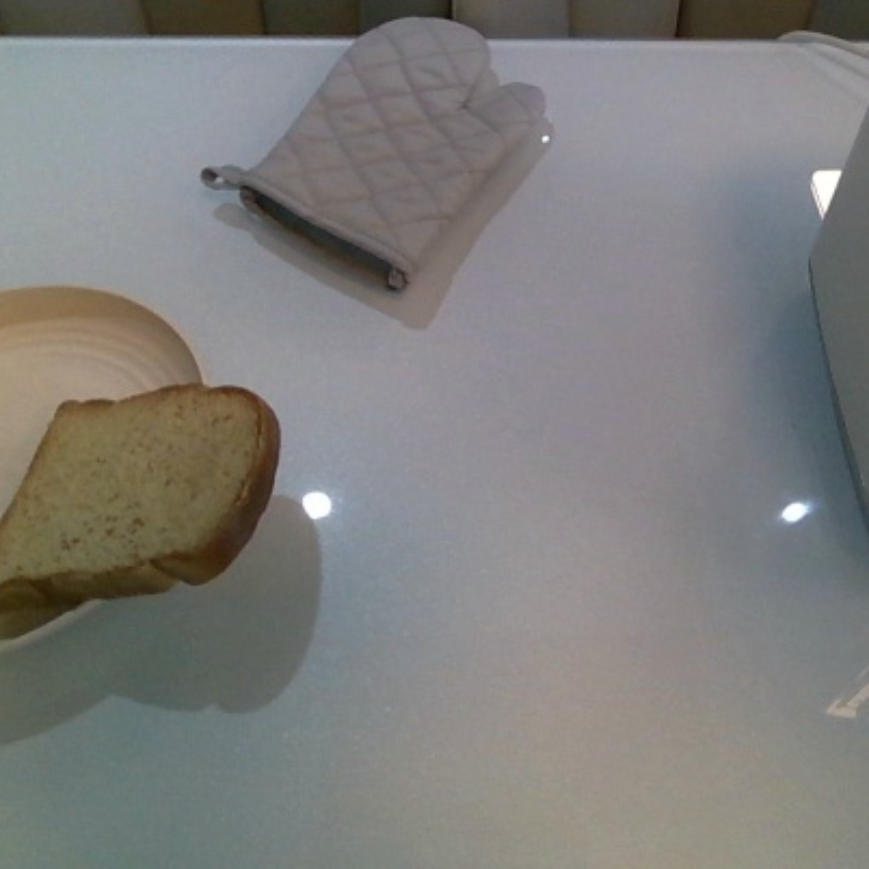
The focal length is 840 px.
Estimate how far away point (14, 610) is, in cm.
38.6
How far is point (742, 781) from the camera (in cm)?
38.1
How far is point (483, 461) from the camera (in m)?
0.48
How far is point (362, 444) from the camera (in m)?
0.49
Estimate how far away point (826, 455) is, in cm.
48.9
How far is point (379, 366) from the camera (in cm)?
52.2
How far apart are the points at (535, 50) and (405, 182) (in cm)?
36.0
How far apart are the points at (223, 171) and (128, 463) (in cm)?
25.9
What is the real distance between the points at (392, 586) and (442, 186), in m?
0.27
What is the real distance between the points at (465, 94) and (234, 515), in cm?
39.9
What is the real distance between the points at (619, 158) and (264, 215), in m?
0.28
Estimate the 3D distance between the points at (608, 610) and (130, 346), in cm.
32.1
